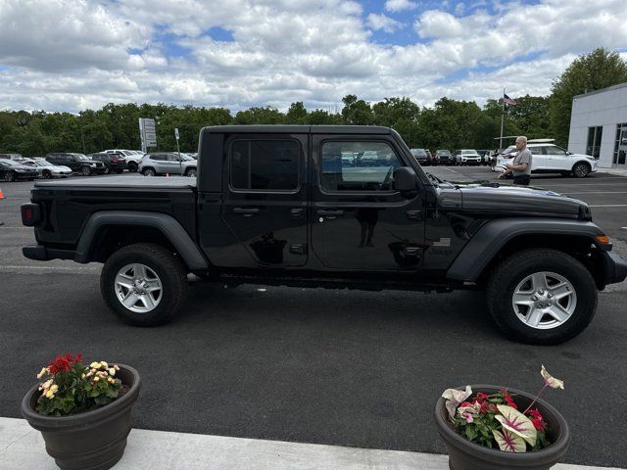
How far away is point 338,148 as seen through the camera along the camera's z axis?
166 inches

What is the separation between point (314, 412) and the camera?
3.05 meters

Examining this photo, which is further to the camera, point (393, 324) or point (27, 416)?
point (393, 324)

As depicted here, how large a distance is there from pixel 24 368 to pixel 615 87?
3152 cm

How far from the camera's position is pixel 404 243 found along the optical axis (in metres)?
4.16

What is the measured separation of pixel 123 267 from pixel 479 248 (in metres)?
3.28

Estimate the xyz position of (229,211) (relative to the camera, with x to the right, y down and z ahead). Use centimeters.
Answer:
(-78, -21, 431)

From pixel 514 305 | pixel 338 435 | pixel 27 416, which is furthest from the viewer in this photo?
pixel 514 305

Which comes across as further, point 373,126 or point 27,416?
point 373,126

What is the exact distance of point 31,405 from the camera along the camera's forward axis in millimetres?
2404

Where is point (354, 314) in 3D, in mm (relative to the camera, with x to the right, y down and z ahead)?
(426, 837, 4875)

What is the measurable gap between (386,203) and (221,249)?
1.60 metres

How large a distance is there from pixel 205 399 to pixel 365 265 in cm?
183

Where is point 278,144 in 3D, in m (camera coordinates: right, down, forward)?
(-0.32, -0.84, 4.29)

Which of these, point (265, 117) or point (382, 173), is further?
point (265, 117)

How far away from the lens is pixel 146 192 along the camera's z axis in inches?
173

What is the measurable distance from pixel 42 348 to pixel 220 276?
167cm

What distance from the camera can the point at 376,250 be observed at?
420 cm

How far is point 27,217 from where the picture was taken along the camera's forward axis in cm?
462

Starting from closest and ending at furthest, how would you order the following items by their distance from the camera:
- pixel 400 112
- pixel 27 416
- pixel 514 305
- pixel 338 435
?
pixel 27 416 → pixel 338 435 → pixel 514 305 → pixel 400 112

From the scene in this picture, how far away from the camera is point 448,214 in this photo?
13.4 ft

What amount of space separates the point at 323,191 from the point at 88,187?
2.29 m

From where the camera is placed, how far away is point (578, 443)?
8.93ft
